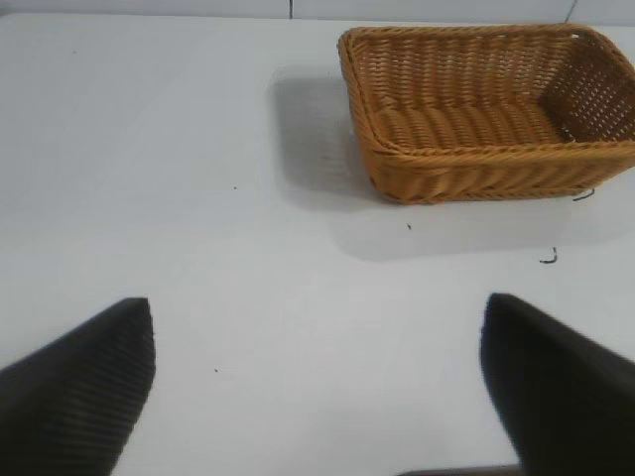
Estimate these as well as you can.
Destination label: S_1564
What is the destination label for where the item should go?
The destination label is S_1564.

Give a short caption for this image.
Empty woven basket on a white tabletop

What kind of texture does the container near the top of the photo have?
It has a woven, wicker-like texture.

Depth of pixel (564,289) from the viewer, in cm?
43.4 centimeters

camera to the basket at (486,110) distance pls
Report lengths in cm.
55.7 centimeters

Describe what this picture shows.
An empty brown woven basket sits on a white surface with a few small dark marks, and dark rounded shapes cover the two lower corners of the view.

